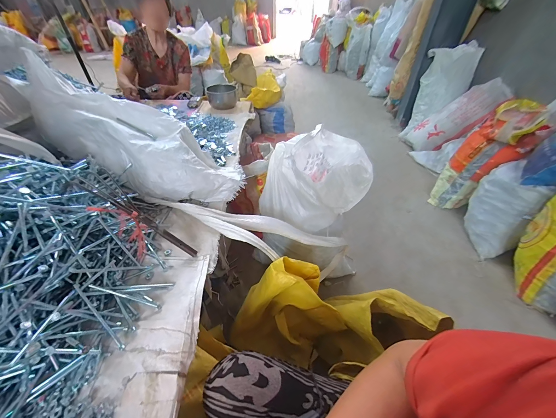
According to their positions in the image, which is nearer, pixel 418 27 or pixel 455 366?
pixel 455 366

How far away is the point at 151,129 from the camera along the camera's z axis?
687 millimetres

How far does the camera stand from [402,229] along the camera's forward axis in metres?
1.284

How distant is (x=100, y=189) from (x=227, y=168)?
14.97 inches

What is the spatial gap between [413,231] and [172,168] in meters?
1.217

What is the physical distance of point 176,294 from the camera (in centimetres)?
49.4

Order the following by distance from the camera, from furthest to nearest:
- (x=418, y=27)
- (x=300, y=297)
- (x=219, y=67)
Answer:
(x=219, y=67) → (x=418, y=27) → (x=300, y=297)

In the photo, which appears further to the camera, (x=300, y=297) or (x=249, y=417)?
(x=300, y=297)

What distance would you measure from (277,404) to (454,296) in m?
0.967

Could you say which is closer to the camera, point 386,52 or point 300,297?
point 300,297

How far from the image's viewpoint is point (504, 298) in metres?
0.973

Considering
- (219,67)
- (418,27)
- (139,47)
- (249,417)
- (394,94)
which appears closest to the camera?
(249,417)

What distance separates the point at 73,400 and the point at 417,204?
1572 mm

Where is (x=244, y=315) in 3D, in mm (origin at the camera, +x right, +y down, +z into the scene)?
(-93, 300, 687)

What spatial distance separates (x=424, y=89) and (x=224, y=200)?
1.662 meters

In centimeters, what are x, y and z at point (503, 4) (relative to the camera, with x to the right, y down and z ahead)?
(98.8, -89.5, 106.3)

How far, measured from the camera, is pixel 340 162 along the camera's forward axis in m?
0.903

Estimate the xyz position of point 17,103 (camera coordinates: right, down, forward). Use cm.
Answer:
(-72.2, -29.3, 67.4)

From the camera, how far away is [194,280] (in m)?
0.514

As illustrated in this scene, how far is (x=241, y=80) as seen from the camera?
5.239ft

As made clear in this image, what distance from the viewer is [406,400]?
30.1 centimetres

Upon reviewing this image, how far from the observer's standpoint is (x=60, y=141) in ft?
2.333

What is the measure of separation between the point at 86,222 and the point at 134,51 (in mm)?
1247
